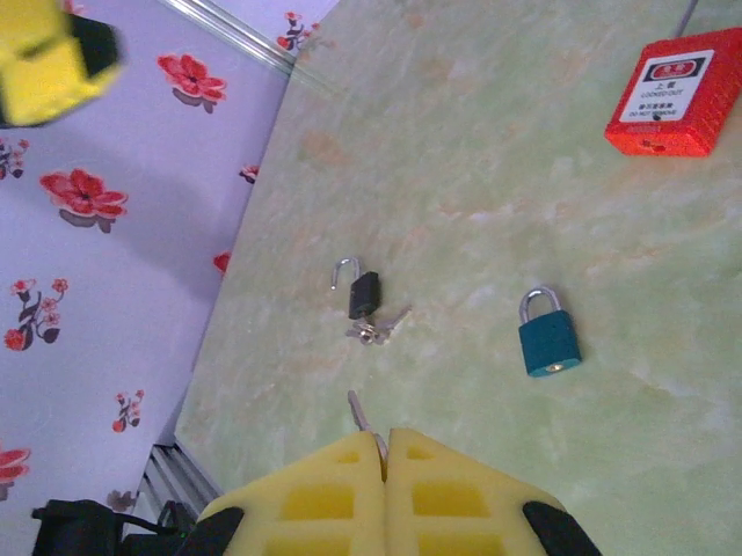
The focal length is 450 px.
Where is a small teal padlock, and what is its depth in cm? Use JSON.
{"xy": [548, 335], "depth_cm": 20.4}
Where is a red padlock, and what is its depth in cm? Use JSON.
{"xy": [676, 96], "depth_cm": 18.1}
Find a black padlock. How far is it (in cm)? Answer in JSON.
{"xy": [363, 292], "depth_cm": 34.0}
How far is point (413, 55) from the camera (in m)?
0.43
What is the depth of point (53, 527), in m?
0.38
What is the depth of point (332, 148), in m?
0.53
